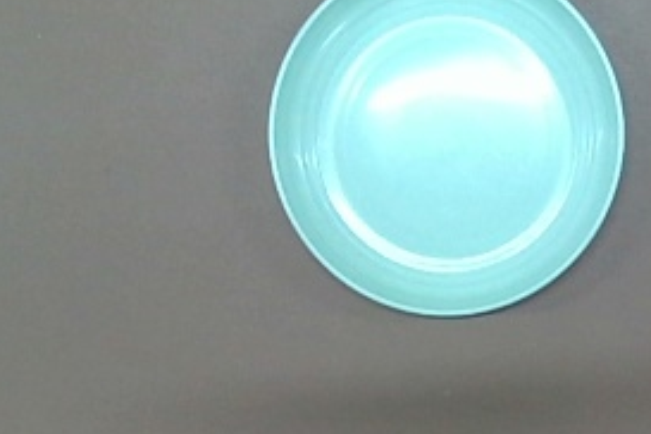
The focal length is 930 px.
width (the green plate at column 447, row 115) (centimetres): 19.7
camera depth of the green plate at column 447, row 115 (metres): 0.529
